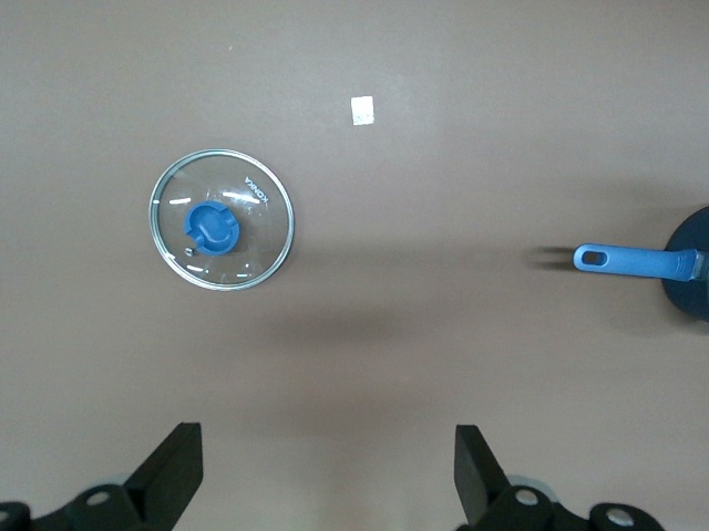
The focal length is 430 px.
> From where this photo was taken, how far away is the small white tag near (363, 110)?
20.0 inches
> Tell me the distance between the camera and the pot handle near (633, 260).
18.7 inches
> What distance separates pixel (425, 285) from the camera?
22.3 inches
